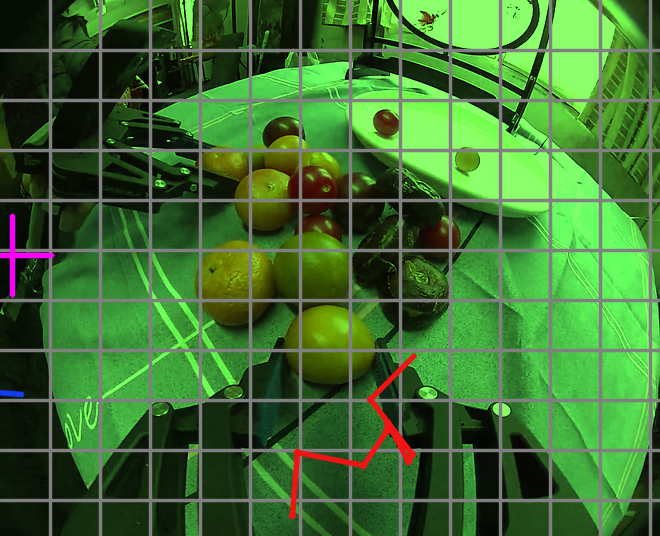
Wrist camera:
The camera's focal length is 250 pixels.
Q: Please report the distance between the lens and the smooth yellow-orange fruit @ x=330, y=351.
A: 9.8 cm.
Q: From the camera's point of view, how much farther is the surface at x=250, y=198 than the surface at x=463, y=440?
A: 8.4 cm.
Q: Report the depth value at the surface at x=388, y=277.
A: 13.5 cm.
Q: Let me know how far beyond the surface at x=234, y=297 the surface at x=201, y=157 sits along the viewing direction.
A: 5.5 cm.
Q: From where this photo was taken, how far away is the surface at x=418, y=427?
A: 6.5 cm.
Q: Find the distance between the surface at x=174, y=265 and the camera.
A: 14.7 cm.
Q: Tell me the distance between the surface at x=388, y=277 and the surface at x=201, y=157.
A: 16.7 cm.
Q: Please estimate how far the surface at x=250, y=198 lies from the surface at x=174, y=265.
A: 6.8 cm.
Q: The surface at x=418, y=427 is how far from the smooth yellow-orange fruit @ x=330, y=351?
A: 4.6 cm.
